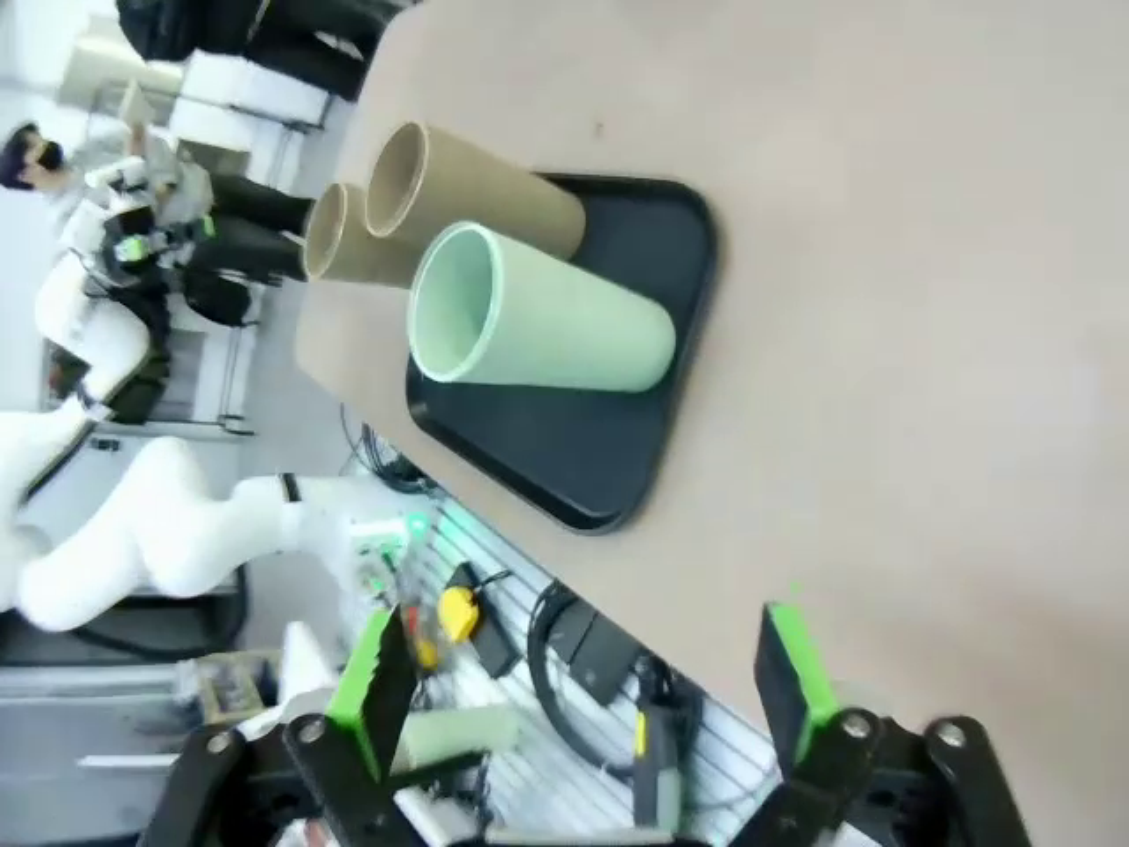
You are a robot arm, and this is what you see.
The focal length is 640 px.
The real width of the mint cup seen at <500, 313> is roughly 7.4 centimetres.
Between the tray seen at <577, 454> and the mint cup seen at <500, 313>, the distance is 19.4 centimetres.
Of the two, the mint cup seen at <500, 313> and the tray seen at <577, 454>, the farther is the tray.
